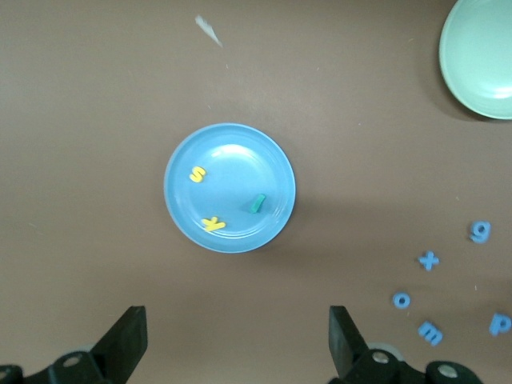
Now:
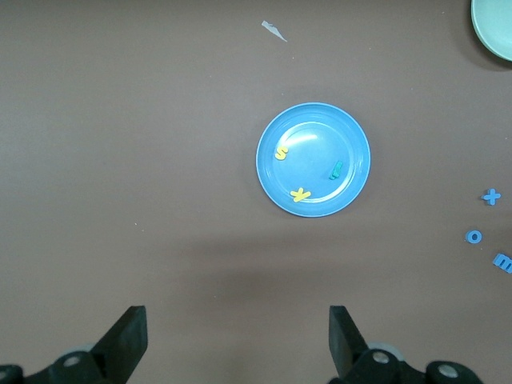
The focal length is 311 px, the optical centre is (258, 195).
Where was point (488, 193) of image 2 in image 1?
[425, 255]
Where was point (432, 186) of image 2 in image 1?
[364, 238]
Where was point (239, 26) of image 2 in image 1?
[169, 19]
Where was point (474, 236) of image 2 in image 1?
[402, 300]
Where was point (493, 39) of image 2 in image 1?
[459, 83]
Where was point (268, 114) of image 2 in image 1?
[190, 128]
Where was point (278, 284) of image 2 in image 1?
[180, 314]
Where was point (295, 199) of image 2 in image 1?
[206, 229]
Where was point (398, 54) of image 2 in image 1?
[349, 80]
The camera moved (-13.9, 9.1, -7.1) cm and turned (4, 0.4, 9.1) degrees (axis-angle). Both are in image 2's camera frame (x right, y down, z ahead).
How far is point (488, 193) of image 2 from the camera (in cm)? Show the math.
Match in image 1: (425, 255)
Lens distortion: small
With the camera's turn undone = (425, 255) rotated by (-4, -0.4, -9.1) degrees = (434, 250)
Parallax in y = 250 − 193 = 57 px
Pixels from centre = 250 − 195 = 55 px
Depth = (focal length × move down − pixels from centre × move ahead) ÷ parallax = (311 × 9.1 − 55 × (-7.1)) ÷ 57 = (2830.1 − (-390.5)) ÷ 57 = 3220.6 ÷ 57 = 56.5 cm
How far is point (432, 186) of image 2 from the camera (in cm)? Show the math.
Match in image 1: (364, 238)
Lens distortion: small
With the camera's turn undone = (364, 238) rotated by (-4, -0.4, -9.1) degrees = (370, 243)
Parallax in x = 370 − 432 = -62 px
Pixels from centre = 370 − 258 = 112 px
Depth = (focal length × move right − pixels from centre × move ahead) ÷ parallax = (311 × (-13.9) − 112 × (-7.1)) ÷ (-62) = (-4322.9 − (-795.2)) ÷ (-62) = -3527.7 ÷ (-62) = 56.9 cm
